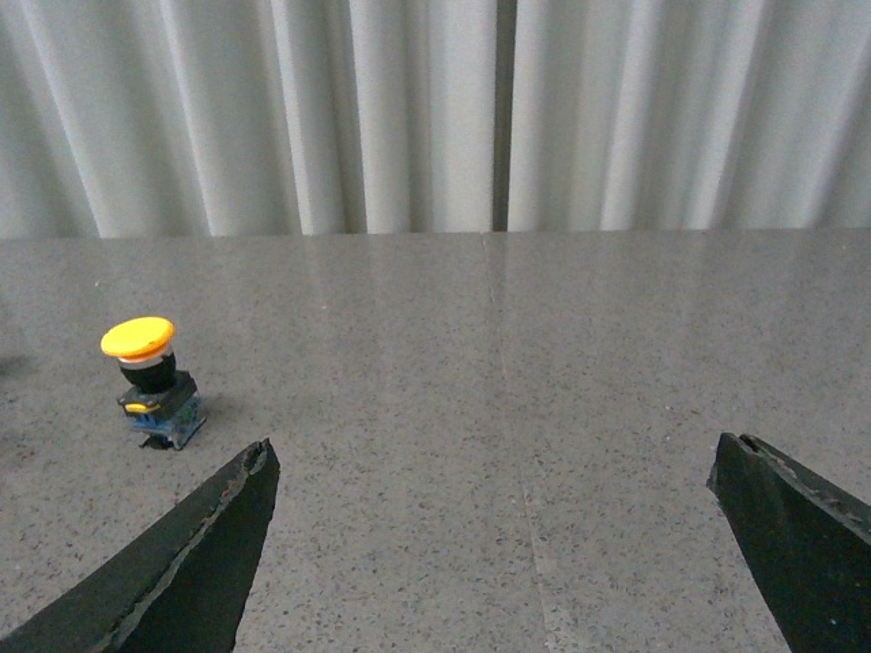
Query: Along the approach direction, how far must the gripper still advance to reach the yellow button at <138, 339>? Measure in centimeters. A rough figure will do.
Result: 18
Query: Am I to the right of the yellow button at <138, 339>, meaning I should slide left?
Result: yes
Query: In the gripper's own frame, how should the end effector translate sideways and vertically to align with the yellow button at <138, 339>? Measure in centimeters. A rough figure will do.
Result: 18 to the left, then 8 down
